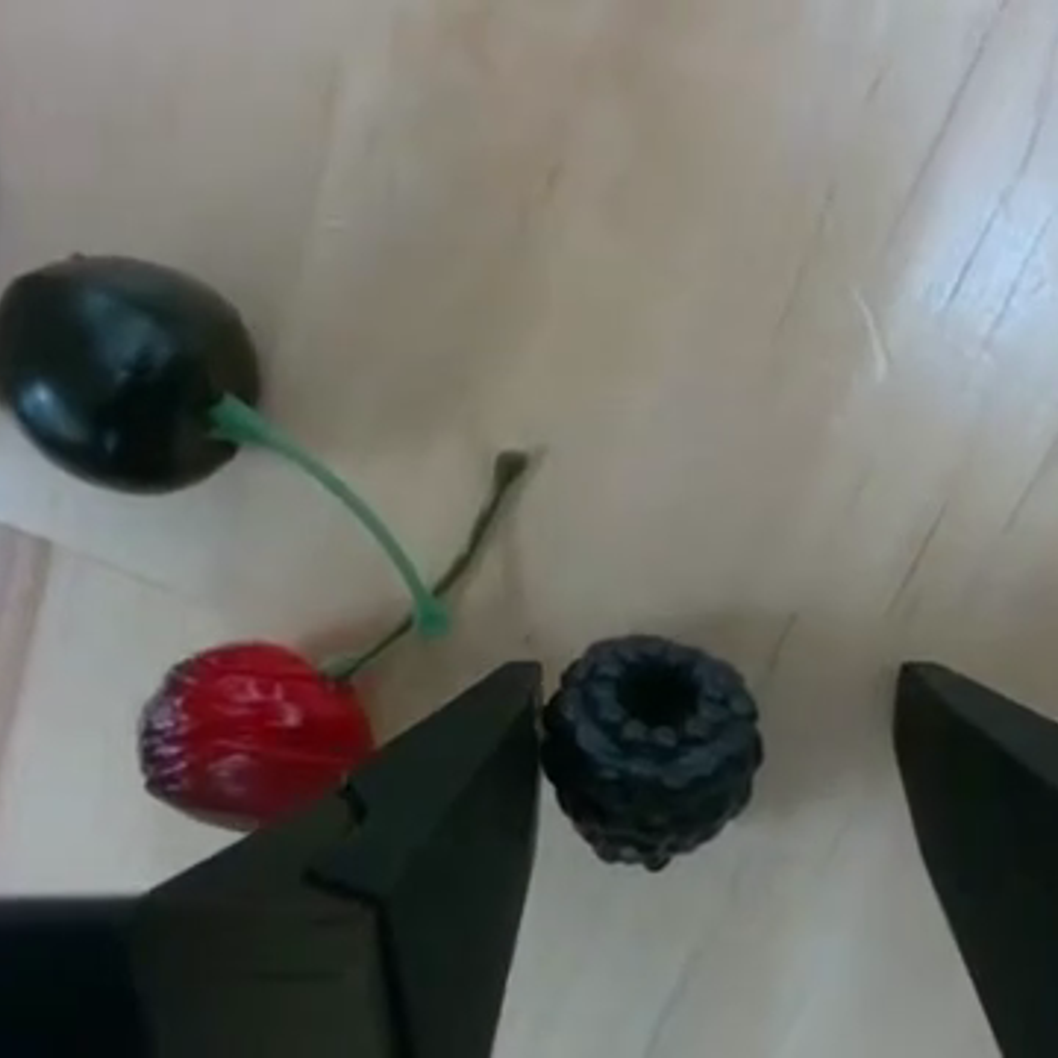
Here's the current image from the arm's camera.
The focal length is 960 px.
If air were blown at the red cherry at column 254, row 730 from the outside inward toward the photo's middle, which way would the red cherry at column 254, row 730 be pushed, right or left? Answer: right
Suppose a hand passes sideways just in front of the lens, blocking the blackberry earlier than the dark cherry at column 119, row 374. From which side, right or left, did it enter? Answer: right
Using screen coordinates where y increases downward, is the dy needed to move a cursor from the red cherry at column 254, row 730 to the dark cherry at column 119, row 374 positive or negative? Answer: negative
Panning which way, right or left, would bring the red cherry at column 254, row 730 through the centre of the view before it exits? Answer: left
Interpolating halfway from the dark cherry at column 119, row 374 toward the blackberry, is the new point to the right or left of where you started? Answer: right
